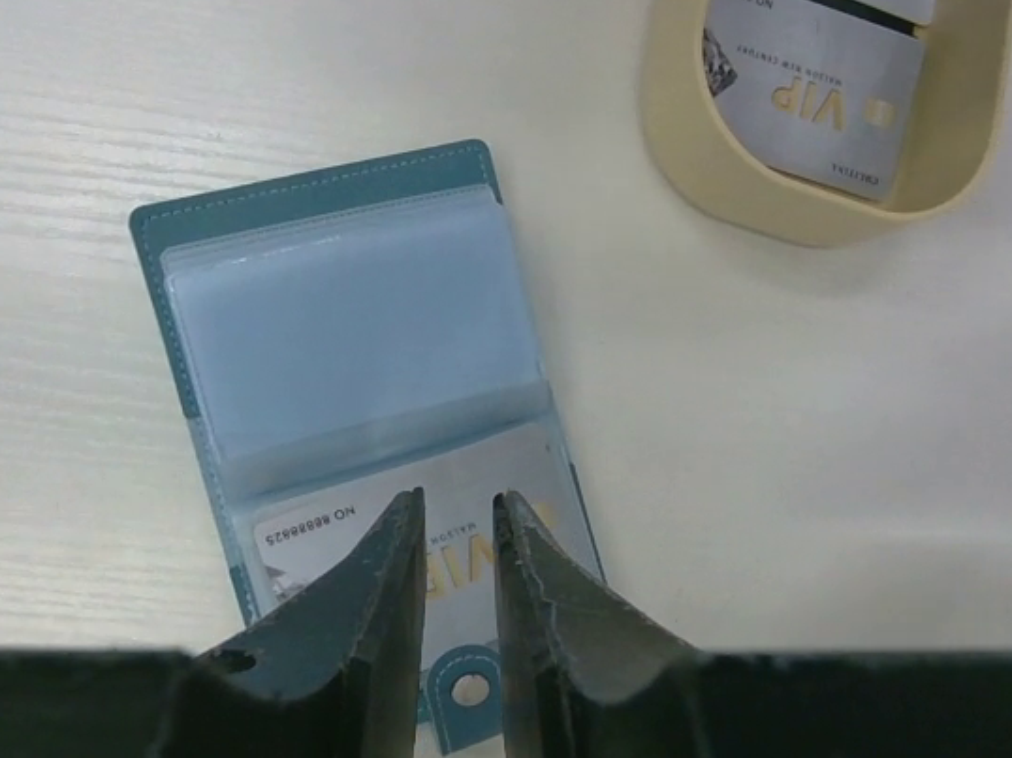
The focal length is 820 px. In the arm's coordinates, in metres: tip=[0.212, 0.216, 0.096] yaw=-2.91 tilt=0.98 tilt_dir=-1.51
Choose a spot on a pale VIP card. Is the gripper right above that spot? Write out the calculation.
Pale VIP card: pixel (313, 529)
Spot straight below the gripper: (385, 493)
Offset right in the image: about -0.021 m
Offset up in the image: about -0.009 m
Image right, in the arm's axes = (cos(yaw), sin(yaw)) = (cos(-2.91), sin(-2.91)) = (-0.973, -0.230)
Image up, in the arm's axes = (-sin(yaw), cos(yaw)) = (0.230, -0.973)
Move = offset right * image right + offset up * image up = -0.021 * (-0.973, -0.230) + (-0.009) * (0.230, -0.973) = (0.018, 0.014) m
New position = tip + move = (0.212, 0.216) + (0.018, 0.014) = (0.230, 0.230) m
Distance to move = sqrt(0.018^2 + 0.014^2) = 0.023 m
Lined up (within 0.02 m)? 0.023 >= 0.02, so no
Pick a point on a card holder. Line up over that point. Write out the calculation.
Card holder: pixel (333, 275)
Spot straight below the gripper: (385, 493)
Offset right in the image: about -0.017 m
Offset up in the image: about 0.060 m
Image right, in the arm's axes = (cos(yaw), sin(yaw)) = (cos(-2.91), sin(-2.91)) = (-0.973, -0.230)
Image up, in the arm's axes = (-sin(yaw), cos(yaw)) = (0.230, -0.973)
Move = offset right * image right + offset up * image up = -0.017 * (-0.973, -0.230) + 0.060 * (0.230, -0.973) = (0.030, -0.054) m
New position = tip + move = (0.212, 0.216) + (0.030, -0.054) = (0.242, 0.162) m
Distance to move = sqrt(0.030^2 + (-0.054)^2) = 0.062 m
Lined up already (within 0.02 m)? 0.062 >= 0.02, so no
